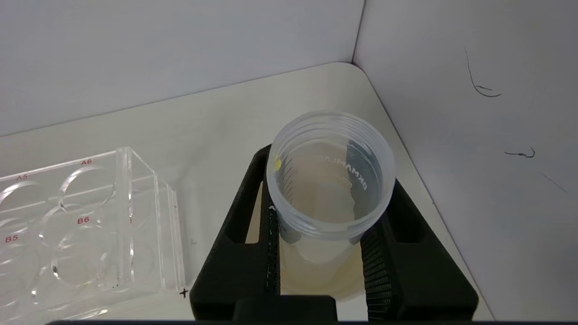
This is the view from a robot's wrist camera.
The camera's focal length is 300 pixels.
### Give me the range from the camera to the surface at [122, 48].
224 mm

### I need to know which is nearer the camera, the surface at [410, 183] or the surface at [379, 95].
the surface at [410, 183]

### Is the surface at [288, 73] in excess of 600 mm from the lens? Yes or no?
no

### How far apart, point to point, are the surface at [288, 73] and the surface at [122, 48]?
144 mm

